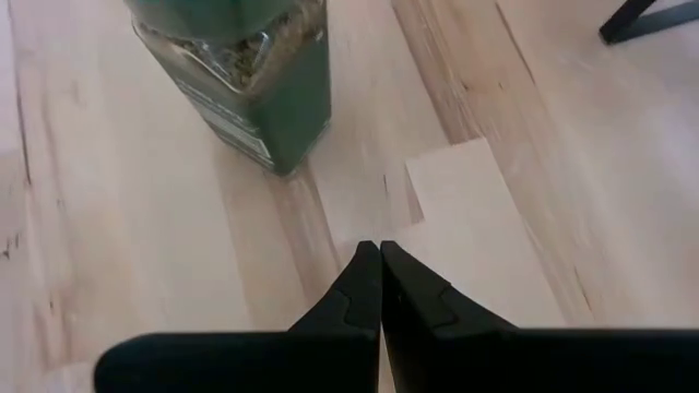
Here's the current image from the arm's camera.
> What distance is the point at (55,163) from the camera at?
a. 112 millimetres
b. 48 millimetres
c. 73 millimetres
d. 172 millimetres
d. 172 millimetres
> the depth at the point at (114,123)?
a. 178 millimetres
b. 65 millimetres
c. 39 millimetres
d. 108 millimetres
a. 178 millimetres
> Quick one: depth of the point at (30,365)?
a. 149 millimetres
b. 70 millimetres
a. 149 millimetres
